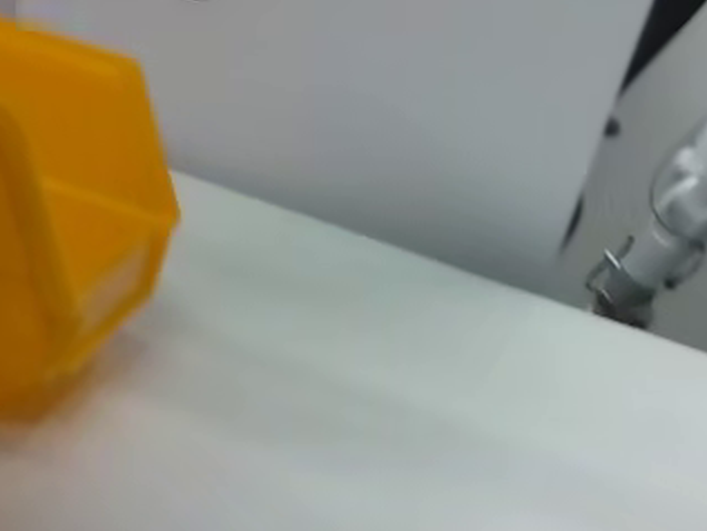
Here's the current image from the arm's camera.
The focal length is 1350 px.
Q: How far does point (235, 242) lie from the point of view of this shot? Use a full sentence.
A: The distance from the camera to point (235, 242) comes out to 78.8 cm.
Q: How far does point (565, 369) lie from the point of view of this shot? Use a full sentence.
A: The distance from the camera to point (565, 369) comes out to 73.3 cm.
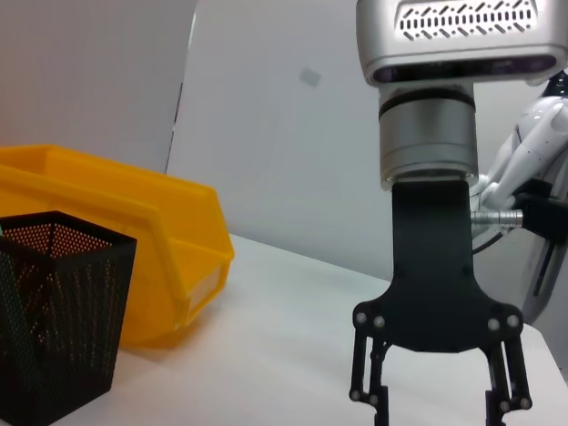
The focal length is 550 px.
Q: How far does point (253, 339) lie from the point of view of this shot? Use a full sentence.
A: The distance from the camera to point (253, 339) comes out to 52.1 cm.
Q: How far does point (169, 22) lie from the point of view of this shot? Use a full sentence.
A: The distance from the camera to point (169, 22) comes out to 79.6 cm.
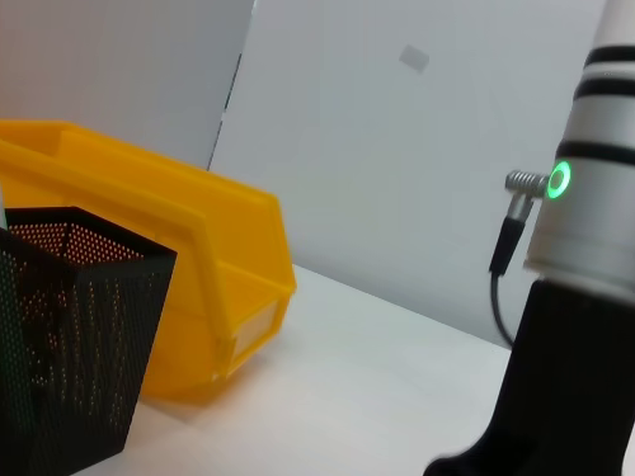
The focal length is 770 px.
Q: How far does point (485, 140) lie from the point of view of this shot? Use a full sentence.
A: The distance from the camera to point (485, 140) comes out to 85.2 cm.
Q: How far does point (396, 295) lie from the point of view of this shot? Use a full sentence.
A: The distance from the camera to point (396, 295) comes out to 90.2 cm.
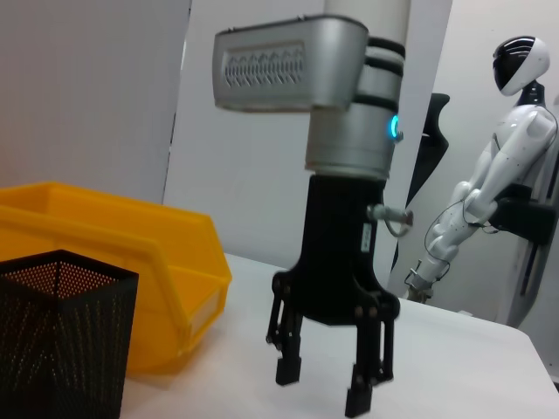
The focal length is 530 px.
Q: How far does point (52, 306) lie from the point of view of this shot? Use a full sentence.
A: The distance from the camera to point (52, 306) comes out to 31.1 cm.
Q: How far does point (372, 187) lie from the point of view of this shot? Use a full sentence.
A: The distance from the camera to point (372, 187) comes out to 35.8 cm.
